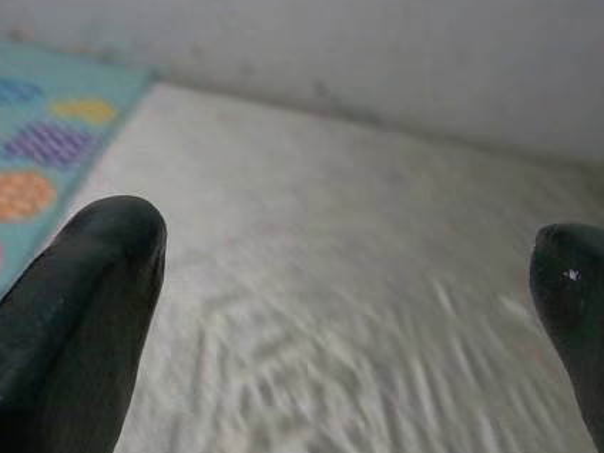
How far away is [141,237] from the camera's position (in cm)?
8.9

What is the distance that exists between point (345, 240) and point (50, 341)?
83.2 cm

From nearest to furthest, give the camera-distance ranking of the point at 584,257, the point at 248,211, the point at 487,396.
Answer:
the point at 584,257 < the point at 487,396 < the point at 248,211

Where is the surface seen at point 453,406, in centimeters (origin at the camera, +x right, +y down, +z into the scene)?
(17.0, 20.1, 64.1)

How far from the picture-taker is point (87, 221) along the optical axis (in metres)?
0.088

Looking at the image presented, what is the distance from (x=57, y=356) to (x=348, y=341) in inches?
25.58

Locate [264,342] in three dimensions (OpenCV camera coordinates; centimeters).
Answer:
(-4.1, 13.3, 66.4)

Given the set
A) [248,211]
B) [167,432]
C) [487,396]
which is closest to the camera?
[167,432]

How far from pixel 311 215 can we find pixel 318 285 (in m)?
0.182

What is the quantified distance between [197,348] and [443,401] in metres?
0.280

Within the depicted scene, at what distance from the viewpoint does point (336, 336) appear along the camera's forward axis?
698 millimetres

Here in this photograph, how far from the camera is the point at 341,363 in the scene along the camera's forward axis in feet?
2.166

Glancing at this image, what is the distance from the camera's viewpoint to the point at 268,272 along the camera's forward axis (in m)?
0.778

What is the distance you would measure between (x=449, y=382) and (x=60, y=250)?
65.4 cm

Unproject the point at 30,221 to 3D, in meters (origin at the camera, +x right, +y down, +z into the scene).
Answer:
(-0.354, -0.006, 0.757)

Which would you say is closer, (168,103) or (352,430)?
(352,430)

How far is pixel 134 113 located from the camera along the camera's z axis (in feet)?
3.675

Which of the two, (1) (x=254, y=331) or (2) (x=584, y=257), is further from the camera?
(1) (x=254, y=331)

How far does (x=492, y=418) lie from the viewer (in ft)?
2.098

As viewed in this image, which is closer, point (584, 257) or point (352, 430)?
point (584, 257)

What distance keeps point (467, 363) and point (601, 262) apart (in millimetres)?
665

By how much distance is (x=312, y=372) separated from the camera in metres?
0.641

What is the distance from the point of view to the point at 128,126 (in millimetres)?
1065
